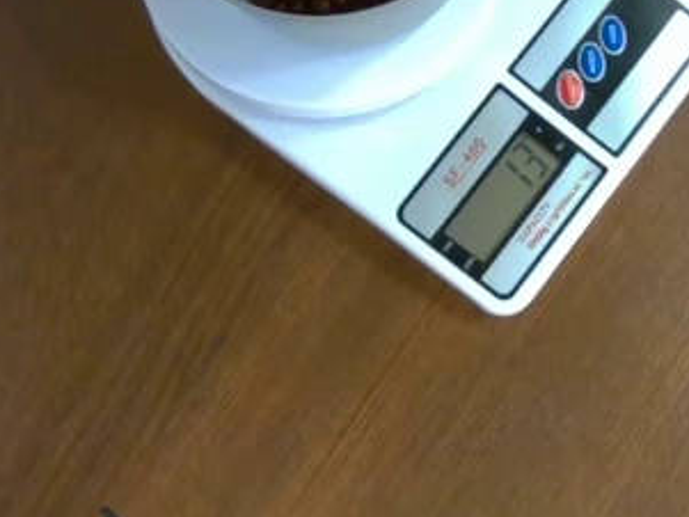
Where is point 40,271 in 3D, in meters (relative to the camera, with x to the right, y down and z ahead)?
(-0.122, 0.006, 0.338)

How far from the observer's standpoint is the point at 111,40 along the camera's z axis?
352 mm

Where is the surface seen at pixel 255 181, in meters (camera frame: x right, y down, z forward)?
(-0.035, -0.031, 0.327)

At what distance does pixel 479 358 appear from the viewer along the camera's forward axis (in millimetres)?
296

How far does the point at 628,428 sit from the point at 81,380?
223mm

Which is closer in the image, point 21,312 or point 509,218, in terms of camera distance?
point 509,218

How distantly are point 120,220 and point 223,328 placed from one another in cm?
6.4

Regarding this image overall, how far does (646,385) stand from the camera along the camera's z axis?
282mm

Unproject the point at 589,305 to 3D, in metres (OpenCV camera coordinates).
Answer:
(0.100, 0.019, 0.292)

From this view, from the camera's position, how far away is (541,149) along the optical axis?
28.9 centimetres

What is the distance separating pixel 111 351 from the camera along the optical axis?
325mm

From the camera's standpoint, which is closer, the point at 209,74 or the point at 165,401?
the point at 209,74

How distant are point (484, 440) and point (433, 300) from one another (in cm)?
6.0

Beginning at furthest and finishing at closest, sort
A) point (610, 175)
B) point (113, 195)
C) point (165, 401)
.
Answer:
point (113, 195) → point (165, 401) → point (610, 175)

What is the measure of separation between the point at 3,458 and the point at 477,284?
0.203 m

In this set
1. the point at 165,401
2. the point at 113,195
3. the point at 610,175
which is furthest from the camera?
the point at 113,195

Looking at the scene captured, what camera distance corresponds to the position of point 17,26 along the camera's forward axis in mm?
361

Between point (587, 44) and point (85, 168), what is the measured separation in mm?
214

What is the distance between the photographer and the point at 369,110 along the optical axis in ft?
0.958

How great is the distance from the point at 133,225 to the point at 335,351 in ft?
0.328

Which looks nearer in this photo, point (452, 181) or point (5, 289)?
point (452, 181)

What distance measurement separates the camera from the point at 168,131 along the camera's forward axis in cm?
33.9

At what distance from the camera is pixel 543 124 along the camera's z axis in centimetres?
29.0
